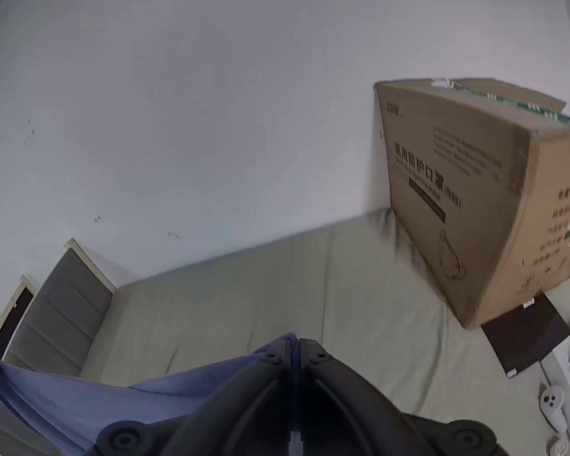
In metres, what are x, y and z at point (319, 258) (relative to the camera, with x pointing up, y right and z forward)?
(-0.106, 0.120, 0.837)

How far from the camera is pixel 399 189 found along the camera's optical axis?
2.579 ft

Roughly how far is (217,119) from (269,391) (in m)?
0.819

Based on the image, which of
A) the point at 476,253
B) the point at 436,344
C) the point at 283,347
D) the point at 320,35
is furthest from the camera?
the point at 320,35

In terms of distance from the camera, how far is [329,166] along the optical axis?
2.806 ft

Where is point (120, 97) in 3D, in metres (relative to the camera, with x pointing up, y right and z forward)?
(0.467, -0.580, 0.642)

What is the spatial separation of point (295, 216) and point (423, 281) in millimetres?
542

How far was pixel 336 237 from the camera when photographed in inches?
35.26

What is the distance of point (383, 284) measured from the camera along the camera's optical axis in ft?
2.166

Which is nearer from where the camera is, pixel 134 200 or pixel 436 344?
pixel 436 344

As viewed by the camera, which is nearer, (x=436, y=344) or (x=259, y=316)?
(x=436, y=344)

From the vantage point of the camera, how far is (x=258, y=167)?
0.845 metres

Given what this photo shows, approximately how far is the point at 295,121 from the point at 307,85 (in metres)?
0.129

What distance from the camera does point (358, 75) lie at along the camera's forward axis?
2.190 feet

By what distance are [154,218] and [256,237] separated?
45.0cm

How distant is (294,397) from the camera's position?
83 millimetres

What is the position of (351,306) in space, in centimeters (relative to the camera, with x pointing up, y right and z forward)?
(-22.2, 18.7, 63.8)

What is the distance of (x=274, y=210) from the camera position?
0.947 m

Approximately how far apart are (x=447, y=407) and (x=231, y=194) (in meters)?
0.938

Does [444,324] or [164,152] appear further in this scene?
[164,152]

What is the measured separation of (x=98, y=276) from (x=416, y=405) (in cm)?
148.1

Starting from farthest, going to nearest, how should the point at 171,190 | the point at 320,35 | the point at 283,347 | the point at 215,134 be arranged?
the point at 171,190
the point at 215,134
the point at 320,35
the point at 283,347

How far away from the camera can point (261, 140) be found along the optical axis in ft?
2.595
